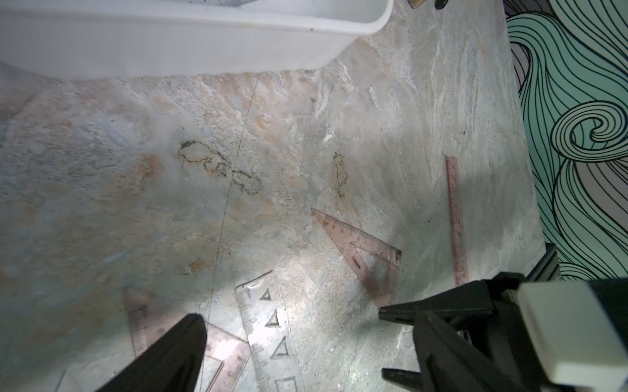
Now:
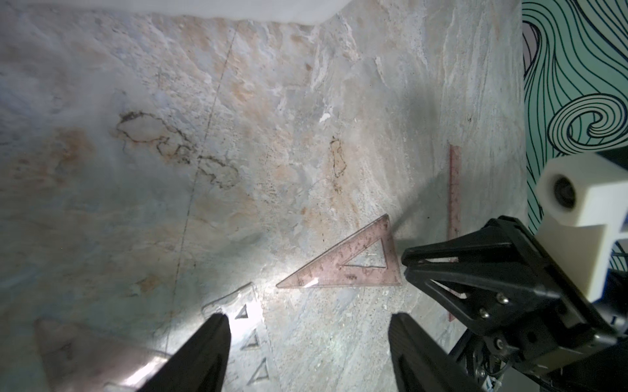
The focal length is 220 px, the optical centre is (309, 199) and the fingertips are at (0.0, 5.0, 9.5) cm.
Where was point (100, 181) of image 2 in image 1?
[167, 189]
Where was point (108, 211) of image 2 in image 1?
[171, 210]
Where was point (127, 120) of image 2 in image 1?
[185, 147]
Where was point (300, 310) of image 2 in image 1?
[313, 298]
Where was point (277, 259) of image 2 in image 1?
[293, 252]
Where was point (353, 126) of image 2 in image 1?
[352, 143]
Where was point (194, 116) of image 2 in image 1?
[229, 142]
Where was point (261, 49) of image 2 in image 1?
[276, 90]
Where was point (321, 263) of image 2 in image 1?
[329, 258]
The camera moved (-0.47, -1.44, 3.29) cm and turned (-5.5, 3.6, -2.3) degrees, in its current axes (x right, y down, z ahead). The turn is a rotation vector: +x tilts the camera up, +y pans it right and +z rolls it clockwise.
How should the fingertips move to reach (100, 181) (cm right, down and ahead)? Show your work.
In image 1: (167, 189)
Lens distortion: small
Without the rotation = (167, 189) rotated by (5.5, -3.6, 2.3) degrees = (146, 160)
Parallax in x = 146 - 100 = 46 px
Pixels from centre = 146 - 309 = -163 px
Depth = (focal length * move right - pixels from centre * move ahead) / parallax = (220 * (-0.47) - (-163) * 3.29) / 46 = (-103.4 - (-536.27)) / 46 = 432.87 / 46 = 9.4 cm
Right of the camera = (x - centre x) * depth / focal length = (100 - 309) * 9.4 / 220 = -8.9 cm
Down from the camera = (y - centre y) * depth / focal length = (181 - 199) * 9.4 / 220 = -0.8 cm
From the fingertips = (right, down, depth) - fingertips = (-8.9, -0.8, 9.4) - (0.0, 5.0, 9.5) = (-8.9, -5.8, -0.1) cm
Between the fingers? no
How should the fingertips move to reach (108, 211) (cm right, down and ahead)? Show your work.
In image 1: (171, 210)
Lens distortion: small
Without the rotation = (171, 210) rotated by (5.5, -3.6, 2.3) degrees = (151, 183)
Parallax in x = 151 - 108 = 43 px
Pixels from centre = 151 - 309 = -158 px
Depth = (focal length * move right - pixels from centre * move ahead) / parallax = (220 * (-0.47) - (-158) * 3.29) / 43 = (-103.4 - (-519.82)) / 43 = 416.42 / 43 = 9.7 cm
Right of the camera = (x - centre x) * depth / focal length = (108 - 309) * 9.7 / 220 = -8.9 cm
Down from the camera = (y - centre y) * depth / focal length = (211 - 199) * 9.7 / 220 = 0.5 cm
From the fingertips = (right, down, depth) - fingertips = (-8.9, 0.5, 9.7) - (0.0, 5.0, 9.5) = (-8.9, -4.5, 0.2) cm
Between the fingers? no
